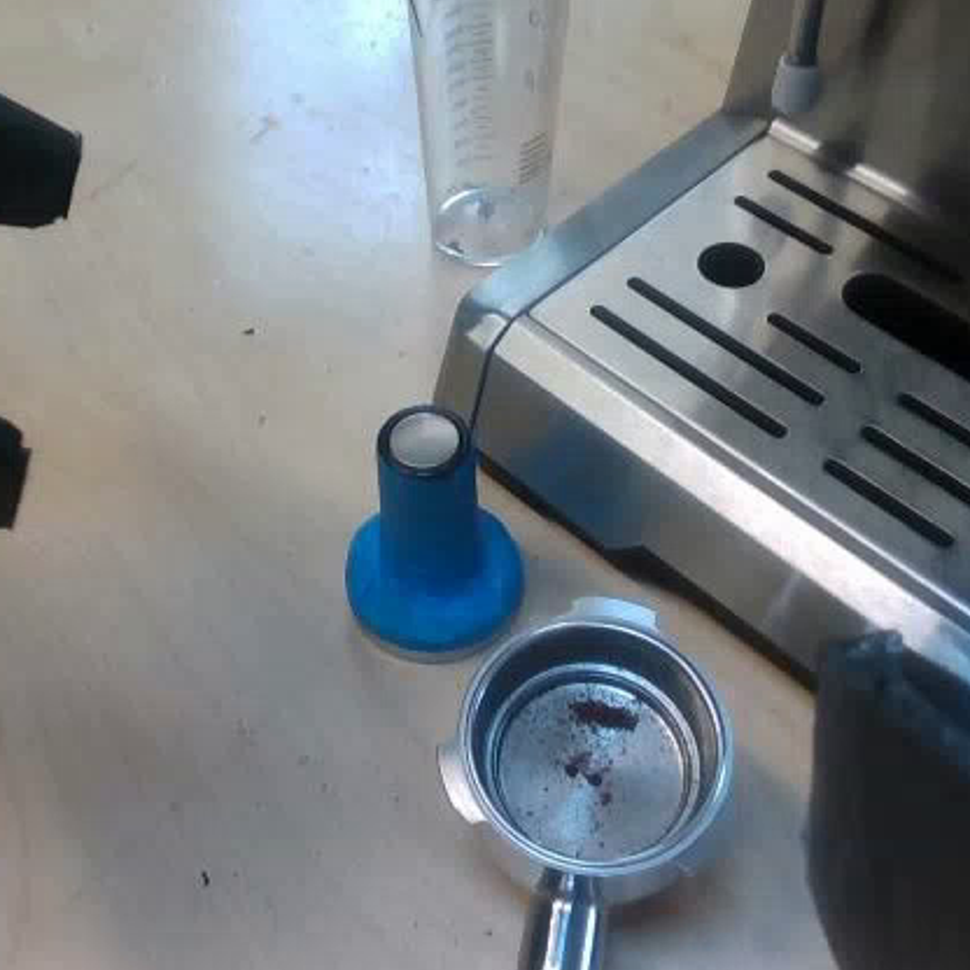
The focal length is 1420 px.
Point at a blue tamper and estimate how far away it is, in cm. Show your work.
Pixel: (432, 563)
Opposite edges: (348, 567), (486, 510)
Span in the image = √((486 - 348)² + (567 - 510)²) = 149 px
Real span ≈ 4.4 cm
Distance from the camera = focal length × real span / span in the image = 1420 × 4.4 / 149 = 41.9 cm
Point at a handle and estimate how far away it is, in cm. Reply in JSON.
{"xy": [563, 947], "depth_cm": 31.4}
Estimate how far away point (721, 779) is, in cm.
30.5
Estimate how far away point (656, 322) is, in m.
0.398
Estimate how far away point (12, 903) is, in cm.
36.5
